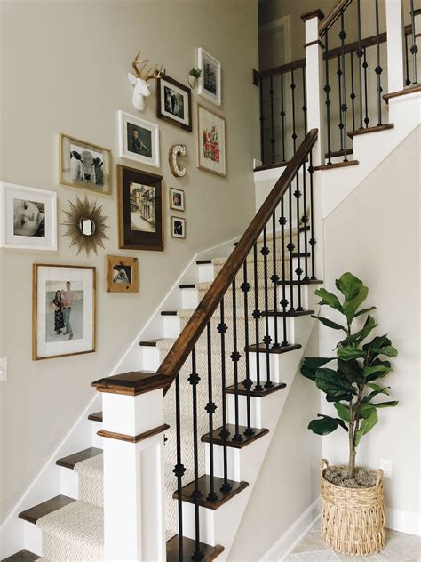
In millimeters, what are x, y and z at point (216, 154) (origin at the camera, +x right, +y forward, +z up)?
(50, 3939, 1104)

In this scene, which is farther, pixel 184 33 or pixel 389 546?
pixel 184 33

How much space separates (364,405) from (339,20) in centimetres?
435

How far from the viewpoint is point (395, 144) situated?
2.89m

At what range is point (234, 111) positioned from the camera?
4.24m

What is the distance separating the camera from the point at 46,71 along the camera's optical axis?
2578 millimetres

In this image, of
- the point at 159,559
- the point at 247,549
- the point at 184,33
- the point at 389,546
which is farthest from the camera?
the point at 184,33

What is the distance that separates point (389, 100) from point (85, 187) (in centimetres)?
202

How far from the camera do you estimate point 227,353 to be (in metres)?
2.88

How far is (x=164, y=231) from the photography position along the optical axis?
337cm

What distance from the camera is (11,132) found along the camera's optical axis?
7.78 feet

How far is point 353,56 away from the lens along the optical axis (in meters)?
4.86

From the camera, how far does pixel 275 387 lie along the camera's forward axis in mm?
2447

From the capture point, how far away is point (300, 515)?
2.82 metres

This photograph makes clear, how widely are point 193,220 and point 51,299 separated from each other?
1.50 meters

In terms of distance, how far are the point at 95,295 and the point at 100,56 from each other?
1.54m

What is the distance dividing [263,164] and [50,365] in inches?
124

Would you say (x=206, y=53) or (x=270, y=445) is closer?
(x=270, y=445)

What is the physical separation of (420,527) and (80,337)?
2.40m

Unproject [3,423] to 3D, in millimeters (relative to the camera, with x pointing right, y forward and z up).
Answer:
(-1043, 2281, -720)

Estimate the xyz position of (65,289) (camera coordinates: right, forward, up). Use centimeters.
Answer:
(-84, 260, -5)

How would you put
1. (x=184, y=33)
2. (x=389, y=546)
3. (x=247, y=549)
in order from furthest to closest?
1. (x=184, y=33)
2. (x=389, y=546)
3. (x=247, y=549)

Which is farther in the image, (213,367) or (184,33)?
(184,33)
